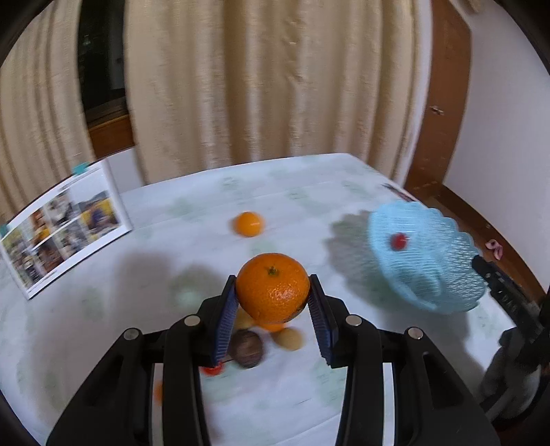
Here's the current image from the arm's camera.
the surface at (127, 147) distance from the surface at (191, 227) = 19 inches
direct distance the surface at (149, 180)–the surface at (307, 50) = 25 inches
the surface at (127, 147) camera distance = 22 inches
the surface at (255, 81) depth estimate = 19 inches
